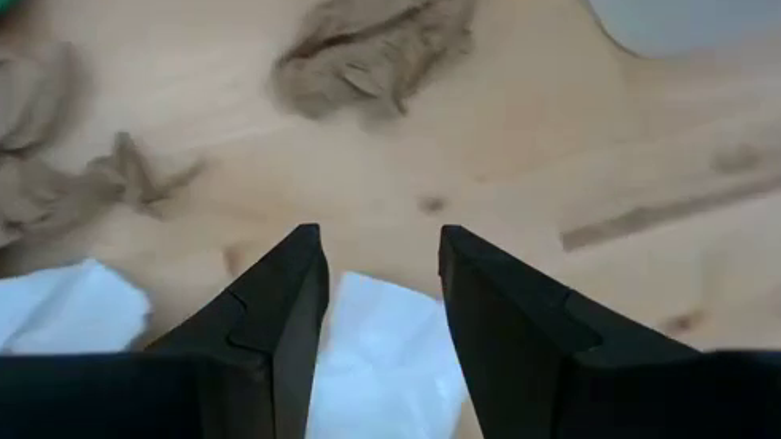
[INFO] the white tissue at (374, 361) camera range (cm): 21.9
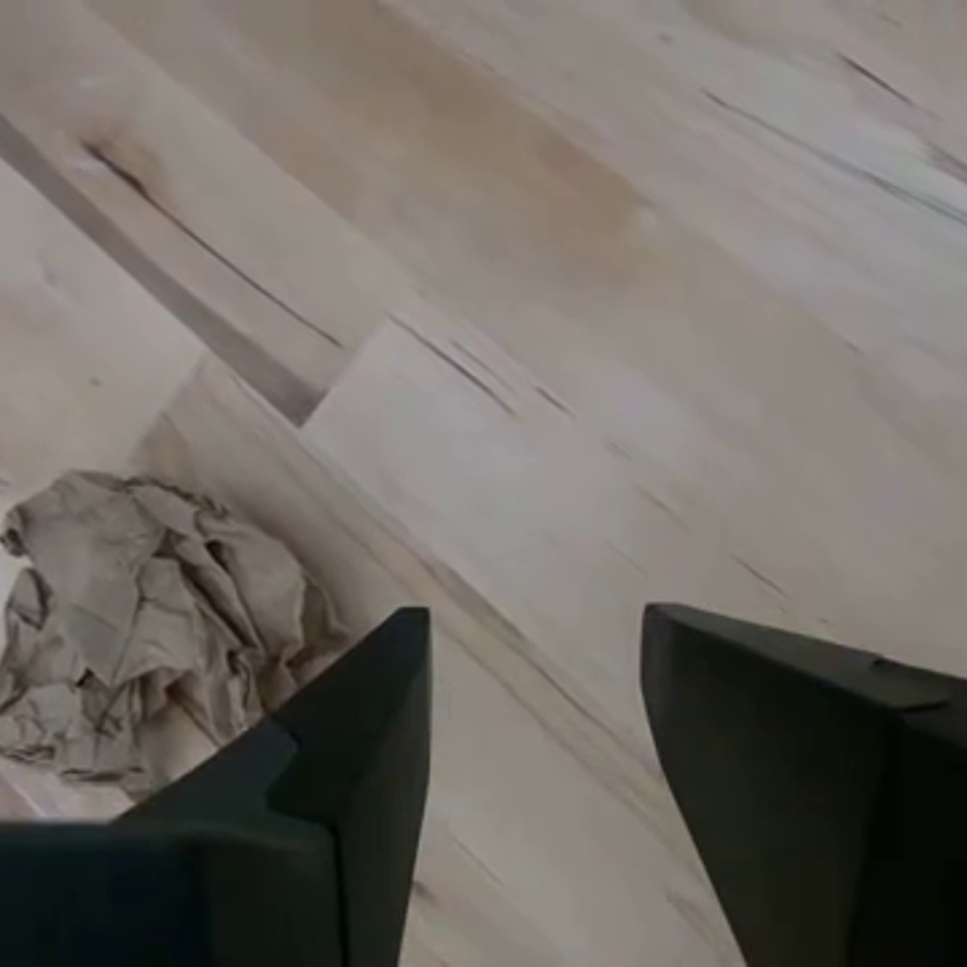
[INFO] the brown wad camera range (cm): 19.1
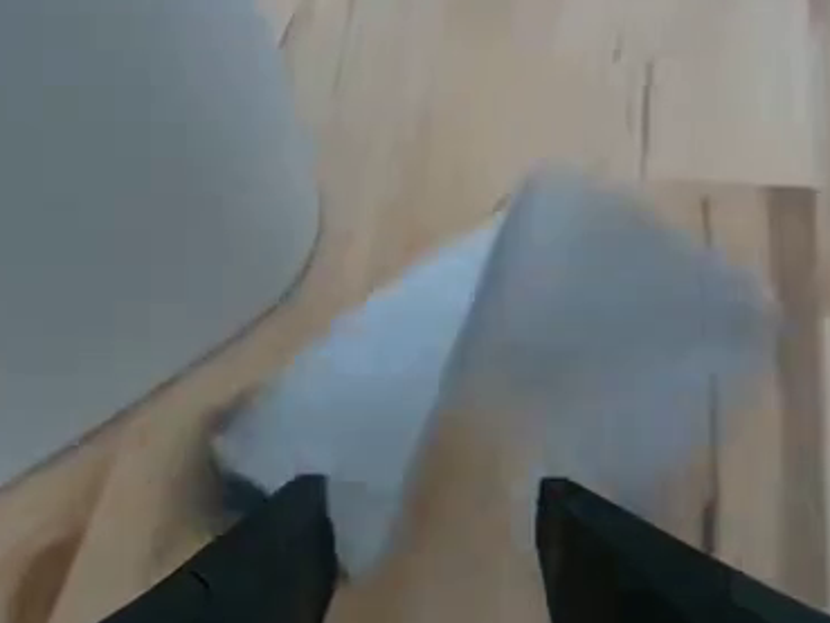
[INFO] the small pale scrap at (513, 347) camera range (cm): 14.3
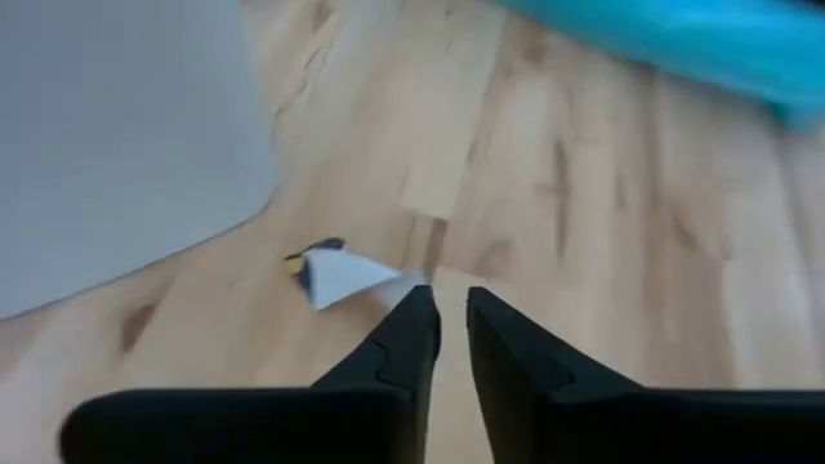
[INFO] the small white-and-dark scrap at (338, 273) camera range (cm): 22.5
